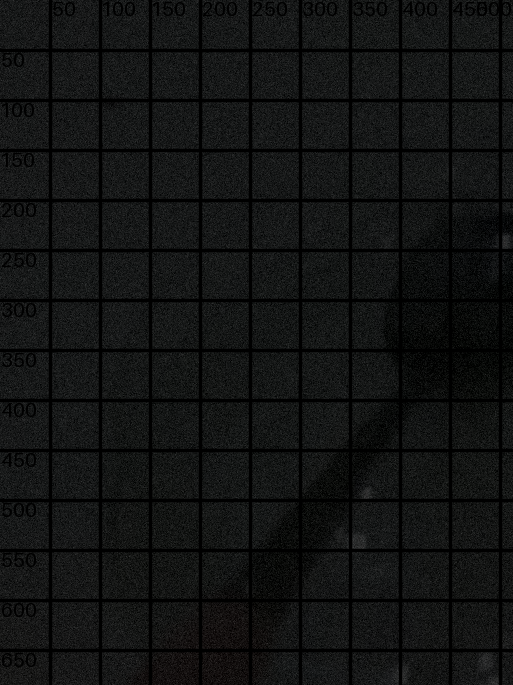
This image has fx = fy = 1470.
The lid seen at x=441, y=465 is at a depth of 0.20 metres.
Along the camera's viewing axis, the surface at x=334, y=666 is 0.19 metres out.
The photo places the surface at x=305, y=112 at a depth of 0.27 metres.
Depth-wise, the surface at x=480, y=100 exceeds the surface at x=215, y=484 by 0.04 metres.
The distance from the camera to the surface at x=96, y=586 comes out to 0.21 metres.
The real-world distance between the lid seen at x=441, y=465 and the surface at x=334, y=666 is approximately 0.03 metres.
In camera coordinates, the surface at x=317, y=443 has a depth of 0.21 metres.
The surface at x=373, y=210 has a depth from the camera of 0.24 metres.
